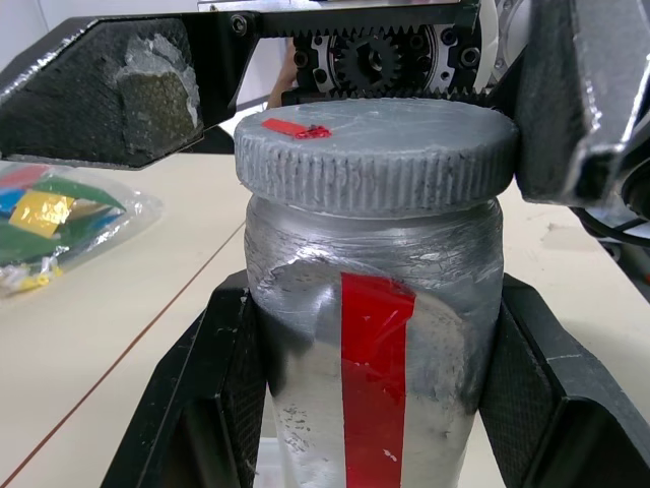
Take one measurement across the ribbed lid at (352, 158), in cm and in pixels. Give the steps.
Real size ≈ 4.2 cm
Endpoints: (236, 158), (513, 158)
Size in pixels = 513 - 236 = 277 px
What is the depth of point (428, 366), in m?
0.066
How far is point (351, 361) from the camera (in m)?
0.067
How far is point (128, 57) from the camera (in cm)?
6.3
